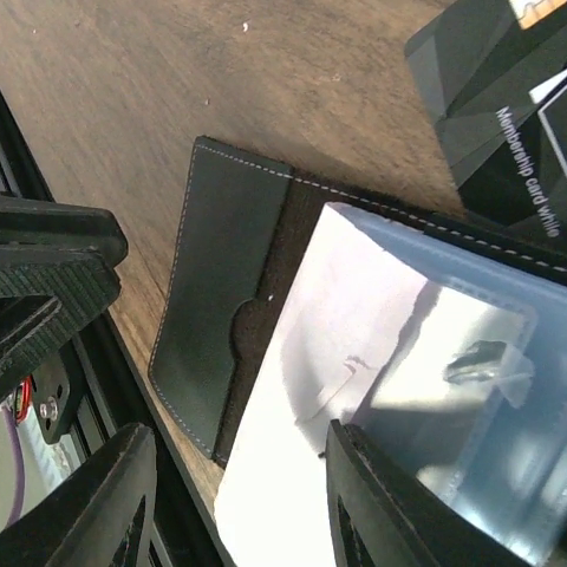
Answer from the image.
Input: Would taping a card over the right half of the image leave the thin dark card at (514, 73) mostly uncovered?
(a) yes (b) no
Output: (b) no
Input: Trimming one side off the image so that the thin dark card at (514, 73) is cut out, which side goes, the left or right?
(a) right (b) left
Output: (a) right
